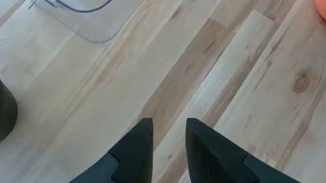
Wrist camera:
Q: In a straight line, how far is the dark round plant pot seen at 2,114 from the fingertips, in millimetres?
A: 242
